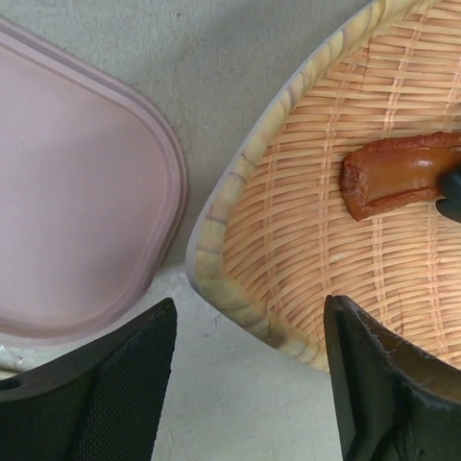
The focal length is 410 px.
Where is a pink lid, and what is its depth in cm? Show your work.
Location: (25, 172)
Endpoints: (25, 34), (25, 345)
Apparent span = 345 - 34 = 311 px
Actual span ≈ 11.0 cm
Depth = focal length × actual span / apparent span = 410 × 11.0 / 311 = 14.5 cm
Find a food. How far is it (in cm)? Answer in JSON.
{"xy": [393, 172], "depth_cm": 18.2}
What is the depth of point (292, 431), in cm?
23.1
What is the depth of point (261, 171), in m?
0.138
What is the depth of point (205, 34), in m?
0.158
